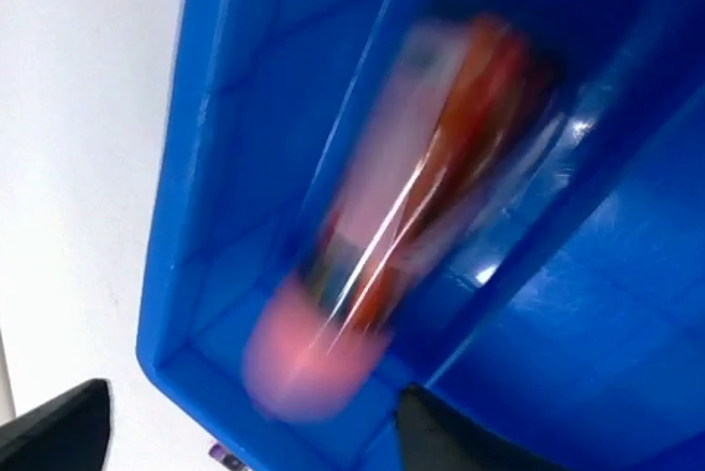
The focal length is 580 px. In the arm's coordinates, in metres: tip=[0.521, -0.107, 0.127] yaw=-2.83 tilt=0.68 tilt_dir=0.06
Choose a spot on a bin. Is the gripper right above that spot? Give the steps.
Bin: at (573, 326)
Spot straight below the gripper: (364, 289)
Gap right in the image ≈ 0.056 m
Gap up in the image ≈ -0.017 m
Image right, in the arm's axes = (cos(yaw), sin(yaw)) = (cos(-2.83), sin(-2.83)) = (-0.952, -0.307)
Image up, in the arm's axes = (-sin(yaw), cos(yaw)) = (0.307, -0.952)
Move = gap right × image right + gap up × image up = 0.056 × (-0.952, -0.307) + (-0.017) × (0.307, -0.952) = (-0.059, -0.001) m
New position = tip + move = (0.521, -0.107) + (-0.059, -0.001) = (0.462, -0.108) m
Distance to move = √((-0.059)² + (-0.001)²) = 0.059 m
Lined up (within 0.02 m)? 0.059 ≥ 0.02, so no
